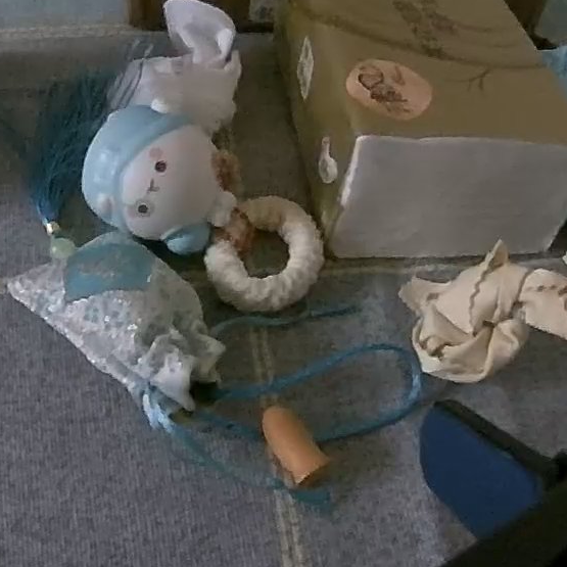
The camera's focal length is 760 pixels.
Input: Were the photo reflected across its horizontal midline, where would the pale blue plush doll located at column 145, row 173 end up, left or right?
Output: left
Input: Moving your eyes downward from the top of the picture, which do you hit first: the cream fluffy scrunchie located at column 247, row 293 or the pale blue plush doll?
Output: the pale blue plush doll
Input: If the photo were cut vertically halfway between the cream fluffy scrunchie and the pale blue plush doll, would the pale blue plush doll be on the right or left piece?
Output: left
